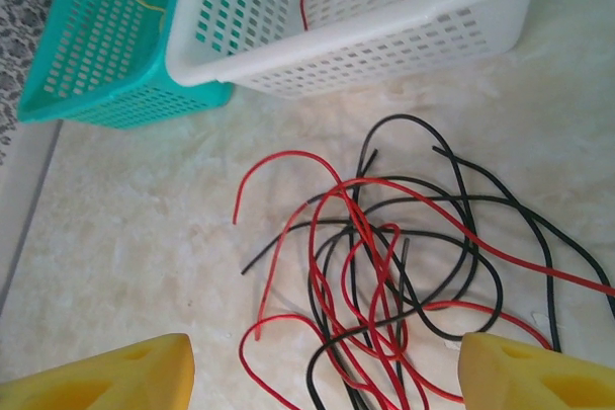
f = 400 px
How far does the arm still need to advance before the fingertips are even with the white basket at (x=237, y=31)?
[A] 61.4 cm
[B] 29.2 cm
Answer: B
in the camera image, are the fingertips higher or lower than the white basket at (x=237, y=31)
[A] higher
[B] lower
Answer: B
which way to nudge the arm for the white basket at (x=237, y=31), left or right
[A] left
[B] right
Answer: A
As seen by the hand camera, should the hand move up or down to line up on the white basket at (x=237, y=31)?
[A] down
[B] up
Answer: B
